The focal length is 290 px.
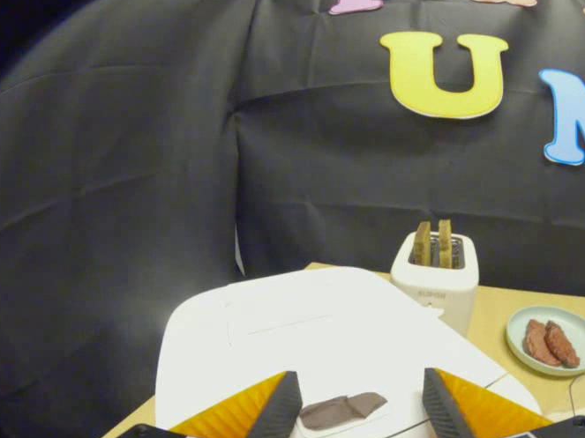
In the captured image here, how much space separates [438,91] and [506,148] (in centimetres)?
22.2

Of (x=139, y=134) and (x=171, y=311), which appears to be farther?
(x=171, y=311)

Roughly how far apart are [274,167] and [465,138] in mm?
551

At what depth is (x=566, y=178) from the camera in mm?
403

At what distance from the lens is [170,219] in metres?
0.794

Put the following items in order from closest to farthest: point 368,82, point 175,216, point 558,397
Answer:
point 558,397 → point 368,82 → point 175,216

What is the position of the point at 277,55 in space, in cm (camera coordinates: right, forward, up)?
(-8.5, 77.8, 60.7)

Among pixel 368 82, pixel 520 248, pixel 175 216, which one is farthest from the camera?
pixel 175 216

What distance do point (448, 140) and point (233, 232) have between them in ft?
2.475

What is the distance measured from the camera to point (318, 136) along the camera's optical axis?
0.758m

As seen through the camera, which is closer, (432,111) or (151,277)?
(432,111)

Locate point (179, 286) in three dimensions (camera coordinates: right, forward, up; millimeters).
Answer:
(-366, 820, -226)

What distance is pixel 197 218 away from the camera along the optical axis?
2.849 feet

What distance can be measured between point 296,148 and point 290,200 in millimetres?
180

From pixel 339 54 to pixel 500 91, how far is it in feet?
1.450

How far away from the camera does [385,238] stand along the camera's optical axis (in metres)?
0.712

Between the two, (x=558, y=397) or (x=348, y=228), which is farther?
(x=348, y=228)

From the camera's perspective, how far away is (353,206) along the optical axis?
0.746 m

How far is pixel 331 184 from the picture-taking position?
2.522ft

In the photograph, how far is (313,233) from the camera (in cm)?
84.2

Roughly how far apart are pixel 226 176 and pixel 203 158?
0.117m

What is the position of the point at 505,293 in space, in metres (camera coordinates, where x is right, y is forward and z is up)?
(0.501, 0.509, -0.191)

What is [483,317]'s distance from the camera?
0.453 metres
